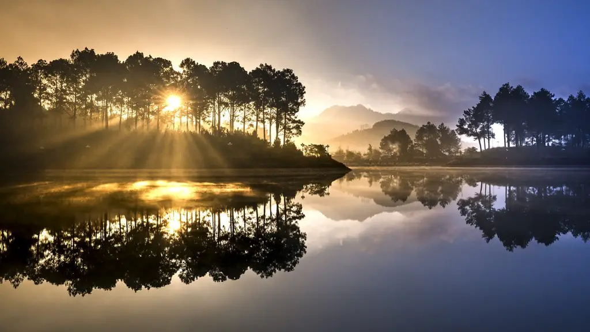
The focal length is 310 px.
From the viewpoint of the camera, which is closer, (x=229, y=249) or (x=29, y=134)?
(x=229, y=249)

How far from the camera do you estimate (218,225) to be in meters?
16.0

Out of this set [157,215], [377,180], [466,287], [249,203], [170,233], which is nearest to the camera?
[466,287]

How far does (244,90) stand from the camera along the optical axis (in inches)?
3009

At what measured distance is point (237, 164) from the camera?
59188 millimetres

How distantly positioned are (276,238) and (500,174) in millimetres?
57173

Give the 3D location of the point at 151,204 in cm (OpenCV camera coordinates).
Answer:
(-992, 270, 2148)

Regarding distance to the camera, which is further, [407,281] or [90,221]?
[90,221]

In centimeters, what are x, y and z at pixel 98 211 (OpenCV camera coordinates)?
(-1212, 283, 1914)

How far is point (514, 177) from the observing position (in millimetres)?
47812

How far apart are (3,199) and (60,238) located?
17487 mm

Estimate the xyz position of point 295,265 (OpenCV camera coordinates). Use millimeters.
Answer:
(29, 3329, 10383)

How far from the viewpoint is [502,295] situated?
25.6 ft

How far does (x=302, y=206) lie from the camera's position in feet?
74.4

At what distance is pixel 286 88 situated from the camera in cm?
7900

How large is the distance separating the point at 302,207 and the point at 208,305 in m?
14.8

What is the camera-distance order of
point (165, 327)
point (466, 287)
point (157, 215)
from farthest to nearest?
point (157, 215), point (466, 287), point (165, 327)

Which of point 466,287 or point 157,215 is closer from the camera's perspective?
point 466,287

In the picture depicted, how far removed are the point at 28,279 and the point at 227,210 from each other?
437 inches

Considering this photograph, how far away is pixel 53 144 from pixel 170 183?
4296cm

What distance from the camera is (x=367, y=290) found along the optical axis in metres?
8.23

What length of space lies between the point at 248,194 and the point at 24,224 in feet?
49.6

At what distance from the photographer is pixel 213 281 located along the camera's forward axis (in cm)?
905
